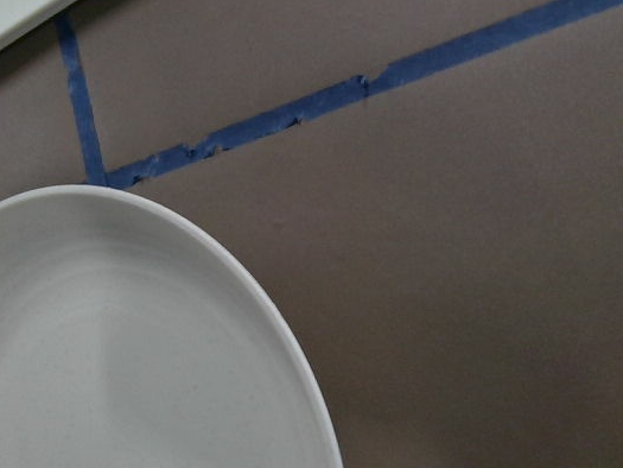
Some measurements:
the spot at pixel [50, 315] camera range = 21 centimetres
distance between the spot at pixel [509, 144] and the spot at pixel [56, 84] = 20 centimetres
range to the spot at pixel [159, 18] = 24 centimetres
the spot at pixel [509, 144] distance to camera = 19 centimetres
